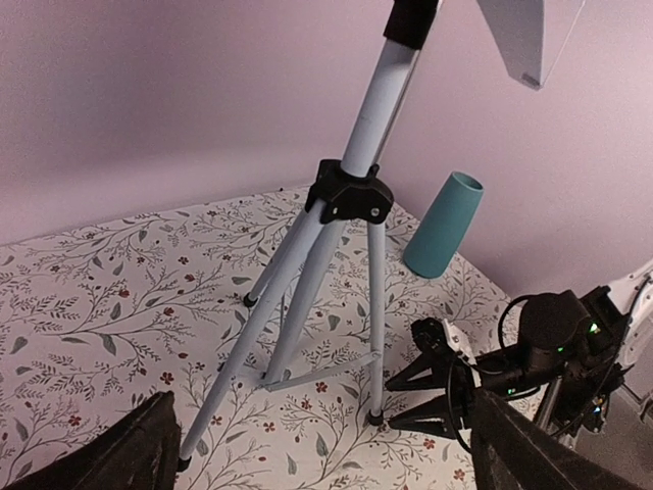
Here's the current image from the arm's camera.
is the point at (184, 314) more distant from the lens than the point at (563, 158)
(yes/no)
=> No.
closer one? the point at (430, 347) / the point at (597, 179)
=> The point at (430, 347) is closer.
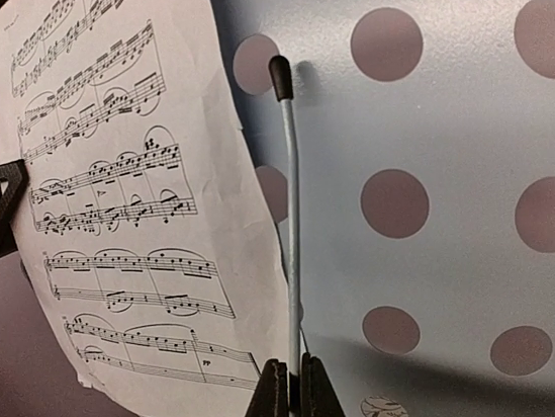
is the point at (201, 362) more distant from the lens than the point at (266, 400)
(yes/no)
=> Yes.
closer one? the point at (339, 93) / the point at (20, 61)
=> The point at (339, 93) is closer.
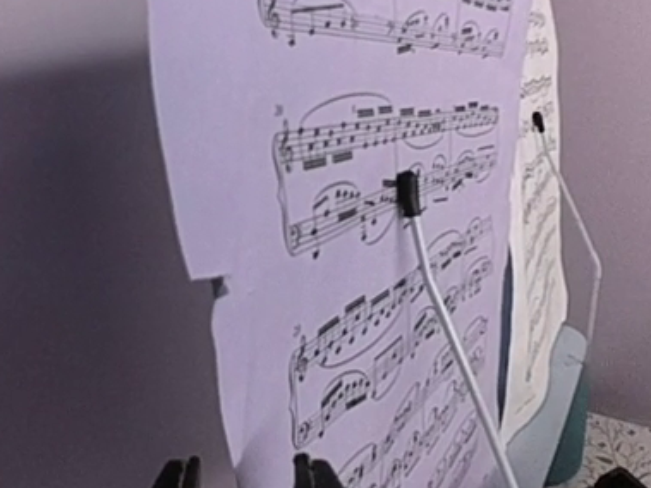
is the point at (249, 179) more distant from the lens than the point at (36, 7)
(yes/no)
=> No.
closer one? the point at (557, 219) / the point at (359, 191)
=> The point at (359, 191) is closer.
